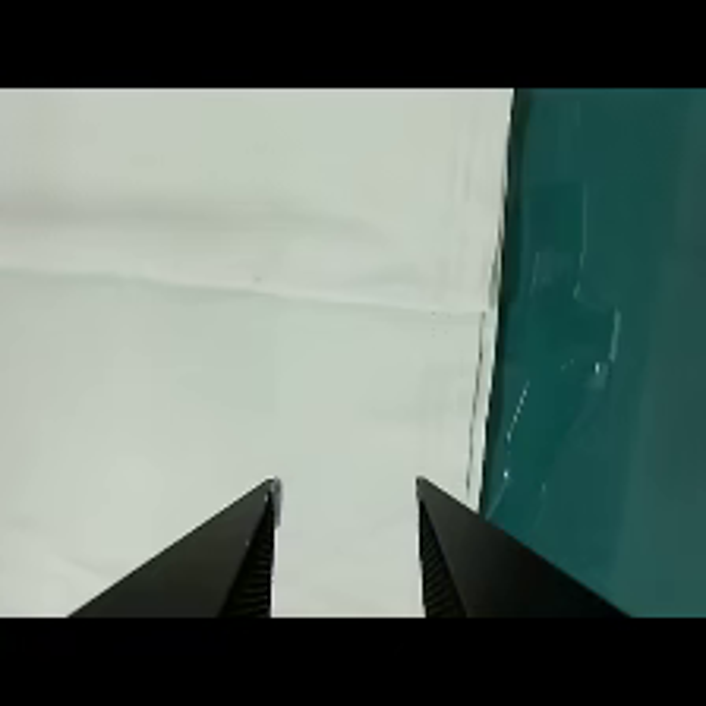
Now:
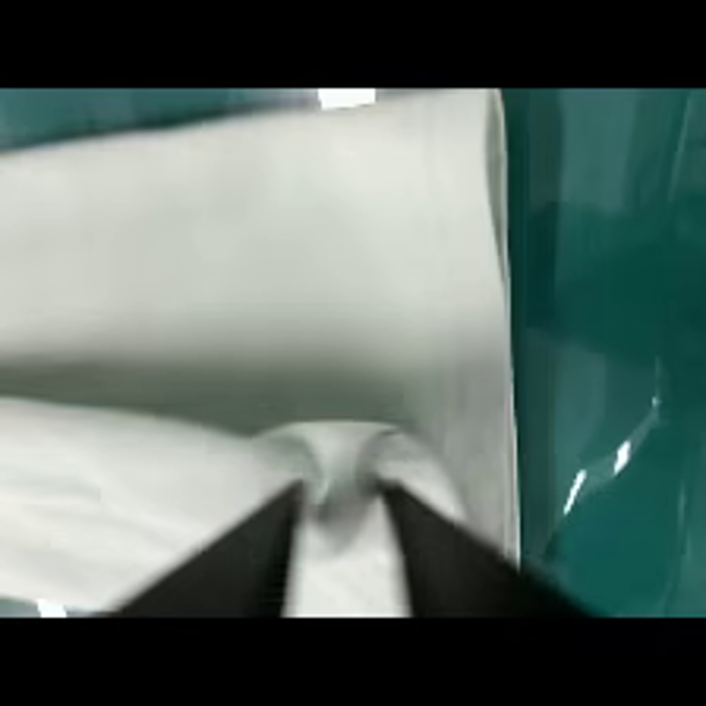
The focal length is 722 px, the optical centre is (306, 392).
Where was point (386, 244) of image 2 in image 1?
[428, 224]
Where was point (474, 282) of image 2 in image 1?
[484, 253]
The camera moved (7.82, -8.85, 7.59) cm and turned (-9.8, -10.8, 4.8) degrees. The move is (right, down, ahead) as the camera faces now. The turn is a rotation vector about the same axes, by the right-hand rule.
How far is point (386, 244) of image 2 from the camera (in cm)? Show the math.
Same point in image 1: (428, 224)
Lens distortion: small
Without the rotation = (428, 224) rotated by (9.8, 10.8, -4.8) degrees = (565, 57)
Shift in y = 57 - 244 = -187 px
Pixels from centre = 57 - 392 = -335 px
Depth = (focal length × move down - pixels from centre × move ahead) / shift = (722 × (-8.85) - (-335) × 7.59) / (-187) = (-6389.7 - (-2542.65)) / (-187) = -3847.05 / (-187) = 20.6 cm
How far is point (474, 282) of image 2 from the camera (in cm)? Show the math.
Same point in image 1: (484, 253)
Lens distortion: small
Without the rotation = (484, 253) rotated by (9.8, 10.8, -4.8) degrees = (632, 82)
Shift in y = 82 - 282 = -200 px
Pixels from centre = 82 - 392 = -310 px
Depth = (focal length × move down - pixels from centre × move ahead) / shift = (722 × (-8.85) - (-310) × 7.59) / (-200) = (-6389.7 - (-2352.9)) / (-200) = -4036.8 / (-200) = 20.2 cm
